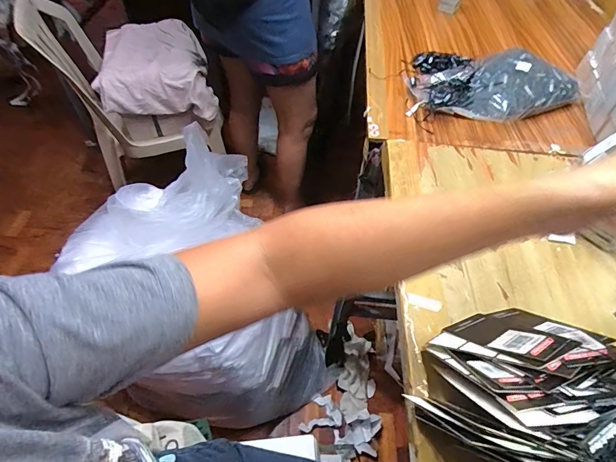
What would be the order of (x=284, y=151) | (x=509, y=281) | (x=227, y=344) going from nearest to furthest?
(x=509, y=281) < (x=227, y=344) < (x=284, y=151)

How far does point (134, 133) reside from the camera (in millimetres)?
1219

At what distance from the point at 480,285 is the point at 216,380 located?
24.90 inches

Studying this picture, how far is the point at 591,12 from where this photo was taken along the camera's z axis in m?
0.97

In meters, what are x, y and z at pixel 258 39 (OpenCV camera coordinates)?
(-0.135, -0.519, 1.008)

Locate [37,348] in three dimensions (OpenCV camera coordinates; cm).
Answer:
(-13.1, 5.7, 17.9)

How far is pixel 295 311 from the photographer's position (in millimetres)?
1076

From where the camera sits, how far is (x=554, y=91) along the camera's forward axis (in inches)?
24.49

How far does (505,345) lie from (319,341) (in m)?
0.95

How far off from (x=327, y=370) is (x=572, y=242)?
2.778ft

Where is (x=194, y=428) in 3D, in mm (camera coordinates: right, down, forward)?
(-174, 303, 571)

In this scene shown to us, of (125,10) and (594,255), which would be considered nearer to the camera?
(594,255)

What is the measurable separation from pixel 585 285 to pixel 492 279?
11.3cm

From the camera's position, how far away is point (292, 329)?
1072 millimetres

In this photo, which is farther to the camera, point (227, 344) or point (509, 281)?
point (227, 344)

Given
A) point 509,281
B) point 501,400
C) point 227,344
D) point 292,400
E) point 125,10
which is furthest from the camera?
point 125,10

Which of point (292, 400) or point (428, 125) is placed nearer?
point (428, 125)

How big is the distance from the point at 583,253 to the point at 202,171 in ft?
2.46

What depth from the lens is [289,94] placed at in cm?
114.0

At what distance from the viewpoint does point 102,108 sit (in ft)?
3.65

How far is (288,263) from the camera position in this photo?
0.26 m

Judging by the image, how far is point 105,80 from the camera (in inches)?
42.87

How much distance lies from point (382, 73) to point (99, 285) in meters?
0.67
